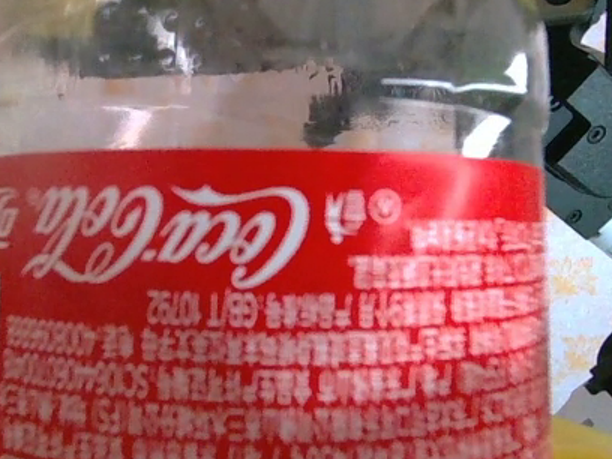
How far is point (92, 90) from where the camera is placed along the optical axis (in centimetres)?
5.5

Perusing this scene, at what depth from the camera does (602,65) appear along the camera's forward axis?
20.5 cm

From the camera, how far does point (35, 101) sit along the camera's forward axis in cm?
5.7

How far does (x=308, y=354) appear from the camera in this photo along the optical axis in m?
0.051

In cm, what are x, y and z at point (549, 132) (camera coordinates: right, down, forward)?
(8.3, -3.4, 21.3)

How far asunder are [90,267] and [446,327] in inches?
1.28

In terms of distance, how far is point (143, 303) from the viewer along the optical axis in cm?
5.0

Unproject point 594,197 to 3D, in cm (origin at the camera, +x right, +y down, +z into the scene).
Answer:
(10.9, -1.3, 23.8)

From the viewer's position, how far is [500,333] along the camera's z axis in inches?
2.33

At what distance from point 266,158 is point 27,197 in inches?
0.92

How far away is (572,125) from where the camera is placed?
0.701ft

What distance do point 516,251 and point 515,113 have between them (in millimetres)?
15

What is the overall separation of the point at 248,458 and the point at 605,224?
0.240 metres

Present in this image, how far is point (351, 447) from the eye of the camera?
0.167ft

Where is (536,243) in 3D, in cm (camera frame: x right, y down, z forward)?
(2.4, 0.1, 6.7)

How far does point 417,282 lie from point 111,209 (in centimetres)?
2.8

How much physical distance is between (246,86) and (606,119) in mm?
192

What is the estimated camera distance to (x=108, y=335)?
0.164ft
